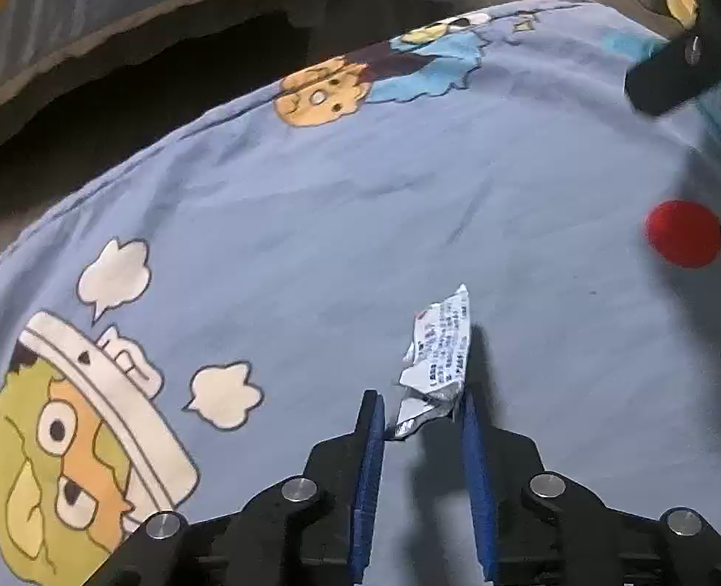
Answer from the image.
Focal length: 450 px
What's the camera depth reading for point (178, 134)?

around 233 millimeters

depth of point (171, 68)

around 703 millimeters

Find the distance between the blue bedsheet at (293, 216) and the camera.

around 199 millimeters

What's the range from the camera to point (657, 317)?

around 149 millimeters

Which is closest to the camera between point (650, 477) and point (556, 517)?

point (556, 517)

Can you measure the blue bedsheet at (293, 216) to point (449, 51)?

around 132 millimeters

How far away does point (449, 51) sit from the point where this was shot?

around 228 millimeters

Work out how far point (395, 584) is from the camera's viewpoint.

around 126 millimeters

